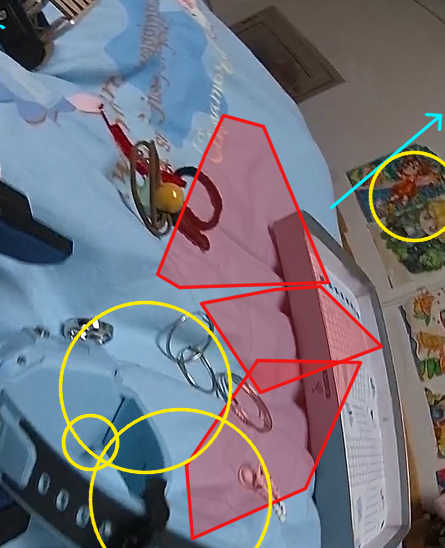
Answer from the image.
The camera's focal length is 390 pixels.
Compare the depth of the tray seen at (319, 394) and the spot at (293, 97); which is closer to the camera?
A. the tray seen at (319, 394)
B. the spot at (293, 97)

A

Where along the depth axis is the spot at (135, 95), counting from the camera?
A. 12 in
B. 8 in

A

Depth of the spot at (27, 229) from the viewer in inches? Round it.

3 in

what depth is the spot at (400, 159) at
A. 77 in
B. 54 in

B

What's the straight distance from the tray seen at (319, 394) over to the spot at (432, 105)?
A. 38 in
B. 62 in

B

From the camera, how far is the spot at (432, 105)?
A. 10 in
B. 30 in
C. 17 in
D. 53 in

D

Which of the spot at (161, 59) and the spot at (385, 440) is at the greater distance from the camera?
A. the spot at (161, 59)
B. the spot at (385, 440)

B

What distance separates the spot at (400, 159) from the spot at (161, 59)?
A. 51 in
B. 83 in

A

